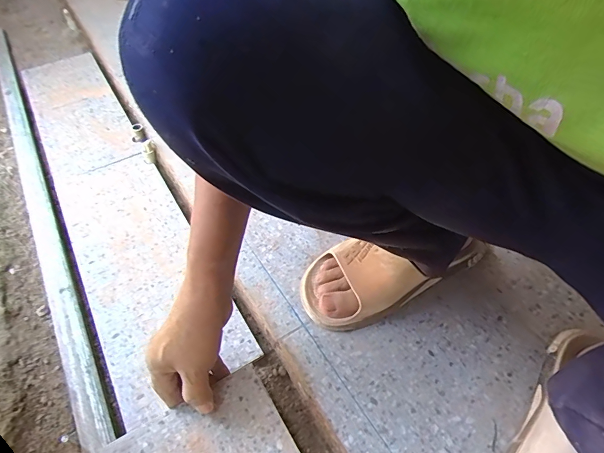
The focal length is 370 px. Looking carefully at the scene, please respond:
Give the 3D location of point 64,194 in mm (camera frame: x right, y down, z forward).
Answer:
(-432, -59, 681)

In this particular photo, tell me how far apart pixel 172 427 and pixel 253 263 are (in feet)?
0.749

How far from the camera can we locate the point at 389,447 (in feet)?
1.310

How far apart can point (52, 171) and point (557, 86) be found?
32.12 inches

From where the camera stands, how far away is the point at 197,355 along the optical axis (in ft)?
1.152

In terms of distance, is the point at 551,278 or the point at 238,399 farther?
the point at 551,278

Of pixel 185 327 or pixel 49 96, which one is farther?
pixel 49 96

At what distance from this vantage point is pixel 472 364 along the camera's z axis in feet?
1.491

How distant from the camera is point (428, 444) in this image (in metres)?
0.400

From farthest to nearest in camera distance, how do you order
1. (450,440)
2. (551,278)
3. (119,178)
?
1. (119,178)
2. (551,278)
3. (450,440)

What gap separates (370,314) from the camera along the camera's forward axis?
481mm

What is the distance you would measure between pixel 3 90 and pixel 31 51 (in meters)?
0.179

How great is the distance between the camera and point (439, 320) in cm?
49.2

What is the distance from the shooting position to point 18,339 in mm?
513

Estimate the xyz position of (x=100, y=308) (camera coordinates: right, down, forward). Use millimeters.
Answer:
(-286, 117, 532)

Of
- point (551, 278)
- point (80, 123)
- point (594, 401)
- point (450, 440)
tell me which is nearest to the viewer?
point (594, 401)

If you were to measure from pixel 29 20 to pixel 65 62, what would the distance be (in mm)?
366

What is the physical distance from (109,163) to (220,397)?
52.6cm

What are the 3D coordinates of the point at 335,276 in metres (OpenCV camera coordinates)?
(0.045, 0.068, 0.505)

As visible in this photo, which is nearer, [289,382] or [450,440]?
[450,440]

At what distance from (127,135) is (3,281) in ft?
1.178

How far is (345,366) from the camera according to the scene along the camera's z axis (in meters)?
0.455

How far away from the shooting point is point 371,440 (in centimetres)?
40.3
